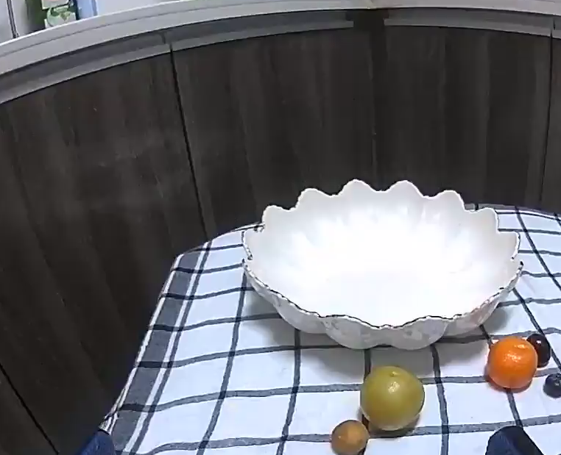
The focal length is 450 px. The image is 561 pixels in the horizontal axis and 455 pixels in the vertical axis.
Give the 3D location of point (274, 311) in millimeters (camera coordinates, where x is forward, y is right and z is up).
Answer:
(456, -6, -86)

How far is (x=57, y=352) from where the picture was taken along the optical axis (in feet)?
2.017

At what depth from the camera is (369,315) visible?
1.397ft

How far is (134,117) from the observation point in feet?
2.019

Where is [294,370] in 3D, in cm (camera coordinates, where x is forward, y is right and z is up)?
(37.7, 1.1, -12.3)

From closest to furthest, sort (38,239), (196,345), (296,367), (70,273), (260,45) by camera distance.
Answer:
(296,367), (196,345), (38,239), (70,273), (260,45)

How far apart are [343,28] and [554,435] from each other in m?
0.786

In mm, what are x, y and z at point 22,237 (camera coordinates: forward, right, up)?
(546, -351, -2)

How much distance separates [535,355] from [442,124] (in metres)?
0.595

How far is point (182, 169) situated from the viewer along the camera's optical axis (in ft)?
2.266

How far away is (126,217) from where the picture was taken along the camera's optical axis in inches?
25.56

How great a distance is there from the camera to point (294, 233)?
528 mm

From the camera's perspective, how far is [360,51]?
87.0 centimetres

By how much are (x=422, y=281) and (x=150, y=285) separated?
43.4 cm

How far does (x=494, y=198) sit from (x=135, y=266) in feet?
2.115

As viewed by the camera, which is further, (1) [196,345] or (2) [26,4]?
(2) [26,4]

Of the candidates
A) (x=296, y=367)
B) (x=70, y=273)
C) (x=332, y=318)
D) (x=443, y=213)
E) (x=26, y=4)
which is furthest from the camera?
(x=26, y=4)

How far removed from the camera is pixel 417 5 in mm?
736

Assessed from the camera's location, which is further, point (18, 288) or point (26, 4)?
point (26, 4)

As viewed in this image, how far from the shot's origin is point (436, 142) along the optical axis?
0.844 metres

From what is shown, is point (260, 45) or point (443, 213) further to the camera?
point (260, 45)

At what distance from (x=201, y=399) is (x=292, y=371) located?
0.272 feet

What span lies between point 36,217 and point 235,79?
37.1 centimetres
